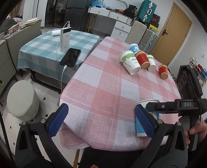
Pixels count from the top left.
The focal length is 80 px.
point (102, 67) compared to the phone located at (70, 57), nearer:
point (102, 67)
the teal checked table located at (45, 49) compared to point (91, 80), nearer:
point (91, 80)
point (153, 118) compared to point (162, 36), nearer:
point (153, 118)
point (89, 49) compared to point (78, 139), nearer:
point (78, 139)
point (43, 51) depth estimate:
390 mm
distance the phone located at (70, 57) to the teal checked table located at (45, 49):
225 mm
dist point (78, 139) to point (102, 67):
246 mm
